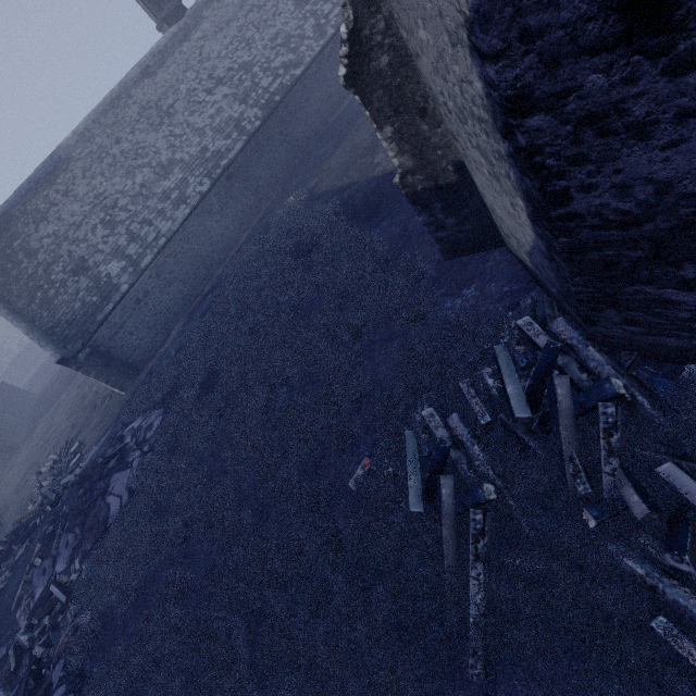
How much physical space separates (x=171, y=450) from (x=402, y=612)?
376 inches

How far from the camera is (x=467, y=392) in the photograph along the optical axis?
16.9ft

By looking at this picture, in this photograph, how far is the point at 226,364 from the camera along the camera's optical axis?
11.5 metres

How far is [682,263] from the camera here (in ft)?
9.87

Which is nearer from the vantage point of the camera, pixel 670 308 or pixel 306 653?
pixel 670 308

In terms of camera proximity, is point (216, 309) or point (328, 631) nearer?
point (328, 631)

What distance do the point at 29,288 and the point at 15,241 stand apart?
2.96 m

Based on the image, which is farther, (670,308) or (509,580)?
(509,580)

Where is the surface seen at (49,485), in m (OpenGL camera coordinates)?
(-14.25, -6.57, -16.61)

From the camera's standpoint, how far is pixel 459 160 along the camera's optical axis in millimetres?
5789

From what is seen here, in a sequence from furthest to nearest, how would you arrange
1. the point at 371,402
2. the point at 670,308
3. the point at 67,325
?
the point at 67,325
the point at 371,402
the point at 670,308

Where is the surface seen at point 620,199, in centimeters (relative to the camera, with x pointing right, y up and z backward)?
(221, 120, -282)

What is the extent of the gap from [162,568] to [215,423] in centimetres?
365

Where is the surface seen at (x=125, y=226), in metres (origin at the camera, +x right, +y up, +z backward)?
(-11.63, 6.34, -18.20)

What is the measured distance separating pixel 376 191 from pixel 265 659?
489 inches

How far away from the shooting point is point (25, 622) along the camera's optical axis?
36.7 feet

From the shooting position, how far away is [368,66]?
503 centimetres

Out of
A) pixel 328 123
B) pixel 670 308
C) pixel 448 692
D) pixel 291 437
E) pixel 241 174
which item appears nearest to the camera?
pixel 670 308

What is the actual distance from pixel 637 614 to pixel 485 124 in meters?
4.91

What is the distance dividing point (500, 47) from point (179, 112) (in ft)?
77.1

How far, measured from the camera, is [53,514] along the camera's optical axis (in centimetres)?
1297

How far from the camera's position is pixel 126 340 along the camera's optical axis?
18.0 m

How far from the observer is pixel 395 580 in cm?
462
